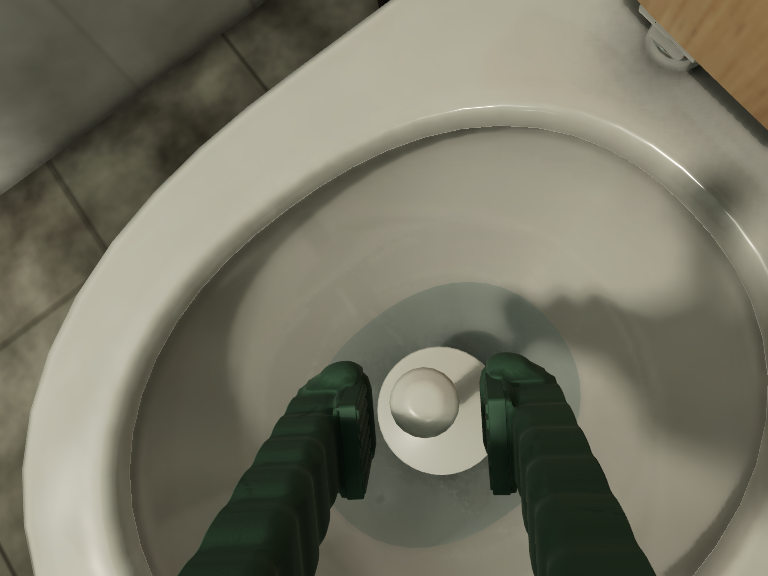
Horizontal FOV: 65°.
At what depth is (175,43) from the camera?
80.8cm

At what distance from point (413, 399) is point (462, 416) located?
0.24 metres

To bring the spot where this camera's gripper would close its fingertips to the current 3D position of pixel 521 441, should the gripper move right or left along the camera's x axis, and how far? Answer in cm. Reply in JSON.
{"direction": "right", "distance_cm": 2.1}

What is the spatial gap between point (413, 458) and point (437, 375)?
0.25 m

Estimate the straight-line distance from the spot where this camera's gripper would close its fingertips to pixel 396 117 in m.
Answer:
0.18

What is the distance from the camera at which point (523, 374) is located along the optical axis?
21.1 centimetres

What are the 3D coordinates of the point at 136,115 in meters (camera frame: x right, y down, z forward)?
(-0.342, -0.238, 0.834)

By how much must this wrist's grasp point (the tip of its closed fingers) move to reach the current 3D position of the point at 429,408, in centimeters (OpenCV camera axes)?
(-0.1, -0.8, -2.9)

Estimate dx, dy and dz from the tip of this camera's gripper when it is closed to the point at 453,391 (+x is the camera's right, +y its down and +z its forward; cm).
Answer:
(0.7, -1.3, -2.5)

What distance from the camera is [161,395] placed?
38.0 cm

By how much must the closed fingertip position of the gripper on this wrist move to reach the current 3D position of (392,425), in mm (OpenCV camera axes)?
(-10, 53, 215)

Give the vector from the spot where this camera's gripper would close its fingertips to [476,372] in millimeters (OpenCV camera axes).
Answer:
(52, 15, 216)

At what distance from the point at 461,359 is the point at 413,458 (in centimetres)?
8.0

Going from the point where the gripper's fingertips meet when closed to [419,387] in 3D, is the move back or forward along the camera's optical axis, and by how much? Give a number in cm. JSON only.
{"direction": "back", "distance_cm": 2.7}

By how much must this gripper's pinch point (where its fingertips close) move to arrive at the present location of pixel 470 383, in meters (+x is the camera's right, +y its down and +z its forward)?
(0.047, 0.022, 0.213)

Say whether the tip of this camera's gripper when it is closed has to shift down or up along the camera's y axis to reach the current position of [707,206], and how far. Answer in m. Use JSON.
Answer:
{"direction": "up", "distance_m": 0.090}

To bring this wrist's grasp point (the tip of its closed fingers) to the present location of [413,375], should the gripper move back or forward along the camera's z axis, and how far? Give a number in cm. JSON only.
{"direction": "back", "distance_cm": 2.4}

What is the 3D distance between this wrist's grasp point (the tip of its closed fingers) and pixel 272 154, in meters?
0.19

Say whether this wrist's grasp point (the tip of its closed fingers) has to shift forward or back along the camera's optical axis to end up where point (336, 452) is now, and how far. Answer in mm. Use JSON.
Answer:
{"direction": "back", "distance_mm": 34}

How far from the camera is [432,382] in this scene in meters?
0.20
